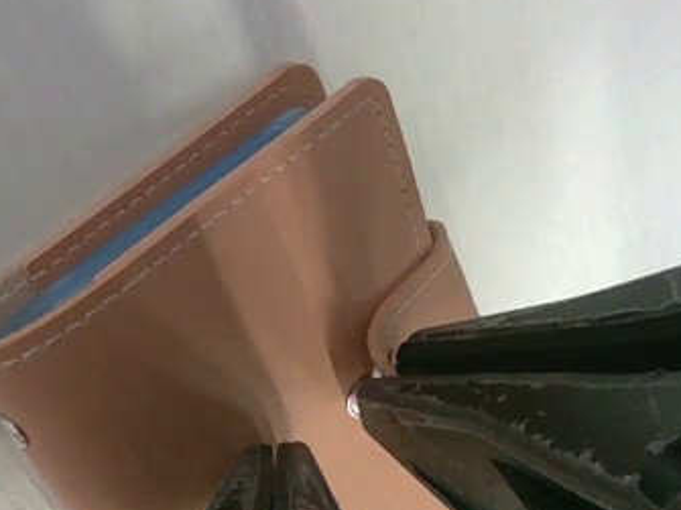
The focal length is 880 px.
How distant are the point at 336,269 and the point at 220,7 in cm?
4.4

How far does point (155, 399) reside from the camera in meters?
0.128

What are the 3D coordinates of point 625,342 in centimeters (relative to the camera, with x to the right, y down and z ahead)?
(3.5, 1.1, 10.9)

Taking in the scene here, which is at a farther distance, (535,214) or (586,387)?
(535,214)

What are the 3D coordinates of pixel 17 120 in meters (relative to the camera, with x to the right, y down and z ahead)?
(-0.045, -0.018, 0.120)

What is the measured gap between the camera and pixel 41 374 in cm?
11.6

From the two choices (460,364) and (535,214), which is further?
(535,214)

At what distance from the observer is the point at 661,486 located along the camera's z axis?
0.074 meters

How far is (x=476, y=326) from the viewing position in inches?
5.21

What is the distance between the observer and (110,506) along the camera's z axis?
130 millimetres

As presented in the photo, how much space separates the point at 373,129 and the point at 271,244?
26mm

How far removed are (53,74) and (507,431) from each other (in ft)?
0.254

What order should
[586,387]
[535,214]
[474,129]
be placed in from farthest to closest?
1. [535,214]
2. [474,129]
3. [586,387]

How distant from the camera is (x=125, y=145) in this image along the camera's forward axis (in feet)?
0.434

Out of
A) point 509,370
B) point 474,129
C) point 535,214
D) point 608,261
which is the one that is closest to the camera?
point 509,370

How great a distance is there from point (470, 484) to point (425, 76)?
81mm

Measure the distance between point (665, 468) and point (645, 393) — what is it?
14 mm

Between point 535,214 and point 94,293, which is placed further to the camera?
point 535,214

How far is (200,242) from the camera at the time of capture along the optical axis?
0.413 feet

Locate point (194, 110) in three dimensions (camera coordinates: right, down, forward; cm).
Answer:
(-2.3, -2.2, 13.9)

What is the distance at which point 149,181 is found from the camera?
0.439 feet

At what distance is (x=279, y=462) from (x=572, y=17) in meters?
0.119

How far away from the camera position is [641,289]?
111 mm
